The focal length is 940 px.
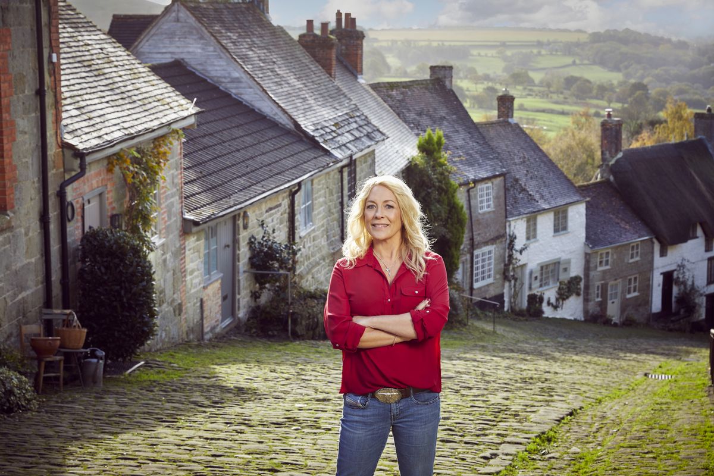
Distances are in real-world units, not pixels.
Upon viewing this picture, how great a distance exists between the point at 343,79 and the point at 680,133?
166ft

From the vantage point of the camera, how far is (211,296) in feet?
54.1

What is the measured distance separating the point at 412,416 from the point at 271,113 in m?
17.4

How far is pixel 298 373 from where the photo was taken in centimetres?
1299

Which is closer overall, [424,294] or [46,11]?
[424,294]

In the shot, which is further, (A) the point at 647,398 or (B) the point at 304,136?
(B) the point at 304,136

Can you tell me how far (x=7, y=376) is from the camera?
910 cm

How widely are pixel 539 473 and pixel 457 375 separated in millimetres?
5681

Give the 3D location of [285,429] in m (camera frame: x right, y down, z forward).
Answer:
(-0.70, 1.89, 9.27)

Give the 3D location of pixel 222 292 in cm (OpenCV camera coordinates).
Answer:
(-246, 100, 1727)

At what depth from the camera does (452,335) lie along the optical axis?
23188 mm

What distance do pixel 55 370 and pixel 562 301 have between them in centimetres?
2875

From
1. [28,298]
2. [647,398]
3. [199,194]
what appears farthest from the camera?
[199,194]

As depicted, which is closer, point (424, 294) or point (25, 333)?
point (424, 294)

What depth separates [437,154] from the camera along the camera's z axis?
2903 centimetres

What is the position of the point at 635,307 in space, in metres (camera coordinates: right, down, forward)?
(11.91, 2.96, 40.16)

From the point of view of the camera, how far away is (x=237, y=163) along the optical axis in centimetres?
1858

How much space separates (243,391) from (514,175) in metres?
26.9

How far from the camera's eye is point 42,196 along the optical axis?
1107 centimetres

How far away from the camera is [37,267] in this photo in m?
11.0

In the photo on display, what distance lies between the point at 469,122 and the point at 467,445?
2828cm

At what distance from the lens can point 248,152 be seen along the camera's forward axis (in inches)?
773

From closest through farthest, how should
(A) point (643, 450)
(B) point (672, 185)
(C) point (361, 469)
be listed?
(C) point (361, 469) → (A) point (643, 450) → (B) point (672, 185)
